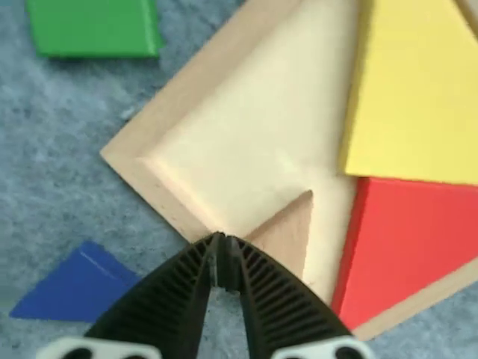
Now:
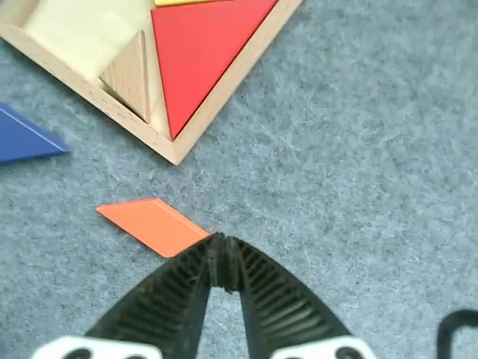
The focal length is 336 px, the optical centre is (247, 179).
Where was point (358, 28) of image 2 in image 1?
out of view
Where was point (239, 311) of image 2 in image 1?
out of view
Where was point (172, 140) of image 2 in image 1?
hidden
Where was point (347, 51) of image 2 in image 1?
out of view
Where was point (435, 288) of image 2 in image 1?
out of view
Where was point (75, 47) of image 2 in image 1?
[221, 193]
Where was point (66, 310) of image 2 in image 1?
out of view
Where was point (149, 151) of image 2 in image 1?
hidden
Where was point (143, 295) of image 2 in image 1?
on the gripper
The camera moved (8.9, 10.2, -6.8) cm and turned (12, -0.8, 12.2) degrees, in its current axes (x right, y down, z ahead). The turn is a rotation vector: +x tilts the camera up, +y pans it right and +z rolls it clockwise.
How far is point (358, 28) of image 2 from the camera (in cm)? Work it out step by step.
Same point in image 1: out of view, so can't triangulate
Depth: about 19.0 cm
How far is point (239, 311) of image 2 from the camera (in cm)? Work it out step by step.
Same point in image 1: out of view, so can't triangulate
Depth: about 21.1 cm
